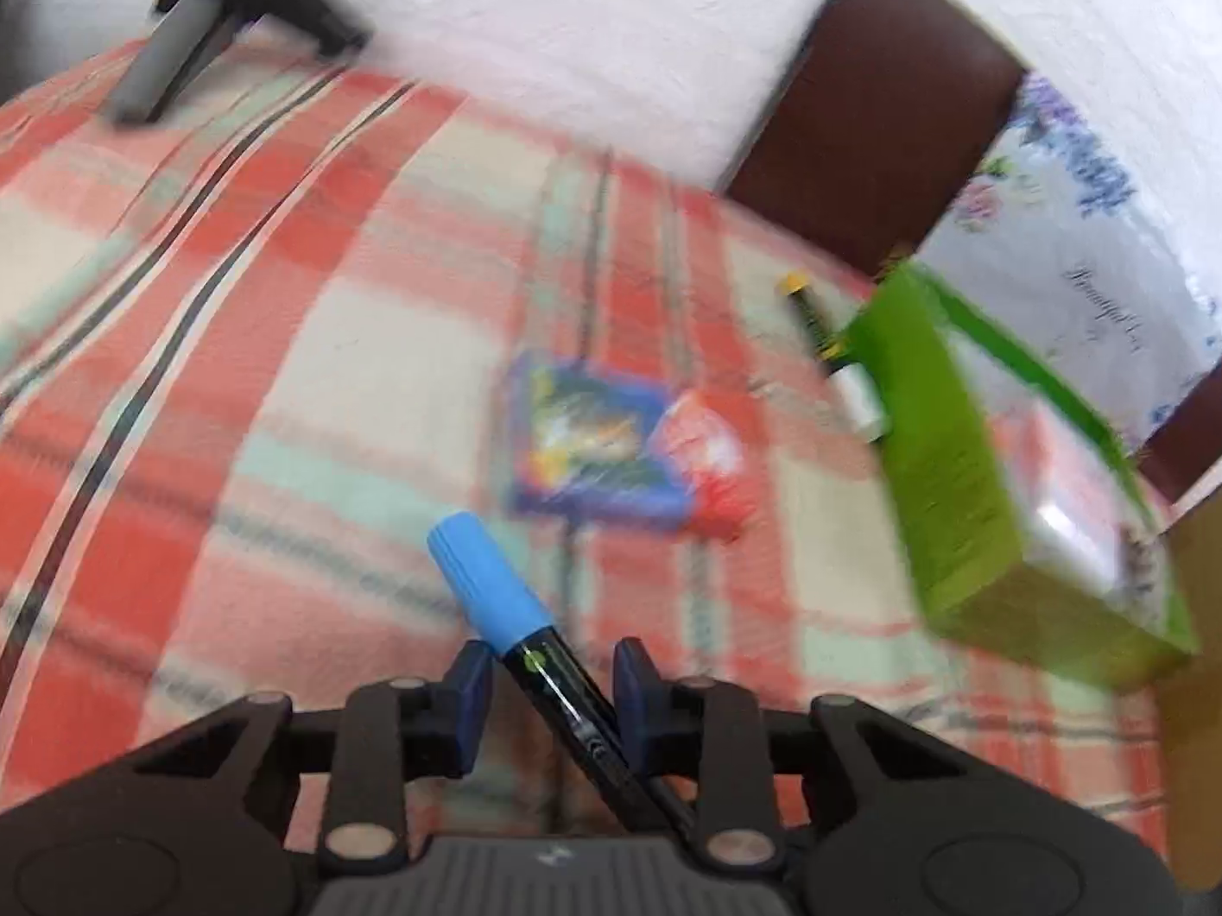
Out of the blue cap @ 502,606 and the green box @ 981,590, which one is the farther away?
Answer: The green box.
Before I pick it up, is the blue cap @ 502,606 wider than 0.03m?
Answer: Nope.
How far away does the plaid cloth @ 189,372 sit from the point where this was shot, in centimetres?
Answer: 18.6cm.
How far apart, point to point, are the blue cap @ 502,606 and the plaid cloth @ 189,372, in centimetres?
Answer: 13.0cm.
